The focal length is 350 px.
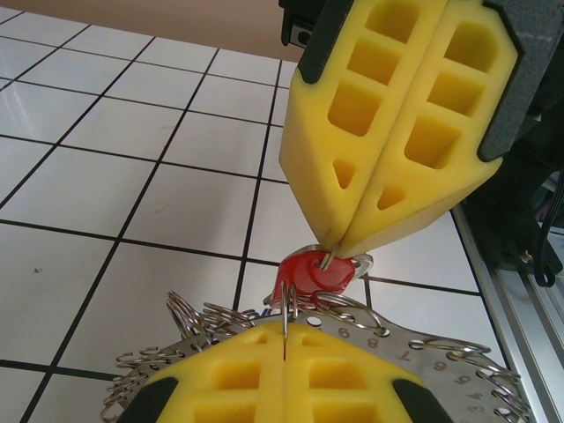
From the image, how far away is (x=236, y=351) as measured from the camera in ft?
0.25

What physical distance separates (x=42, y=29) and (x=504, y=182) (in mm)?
632

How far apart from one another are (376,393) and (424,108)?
0.06 meters

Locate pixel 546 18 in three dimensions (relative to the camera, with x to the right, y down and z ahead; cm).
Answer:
(6.0, -4.4, 7.8)

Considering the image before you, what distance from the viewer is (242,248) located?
0.29 meters

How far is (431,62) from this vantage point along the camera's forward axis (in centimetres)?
7.9

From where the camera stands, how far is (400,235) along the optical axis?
0.303 ft

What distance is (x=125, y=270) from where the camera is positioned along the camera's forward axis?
0.26 m

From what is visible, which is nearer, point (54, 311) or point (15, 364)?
point (15, 364)

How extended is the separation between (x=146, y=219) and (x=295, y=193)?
22.7 centimetres

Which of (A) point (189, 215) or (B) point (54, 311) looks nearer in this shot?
(B) point (54, 311)

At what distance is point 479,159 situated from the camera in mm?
77

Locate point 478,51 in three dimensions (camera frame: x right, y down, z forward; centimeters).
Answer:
(4.7, -3.8, 8.2)

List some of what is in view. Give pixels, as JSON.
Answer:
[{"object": "keyring", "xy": [189, 322]}, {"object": "red key", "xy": [307, 273]}]

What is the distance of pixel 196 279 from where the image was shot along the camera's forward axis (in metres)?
0.26

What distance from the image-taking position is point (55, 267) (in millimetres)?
249

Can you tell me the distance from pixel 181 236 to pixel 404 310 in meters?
0.19

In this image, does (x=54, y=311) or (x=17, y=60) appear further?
(x=17, y=60)
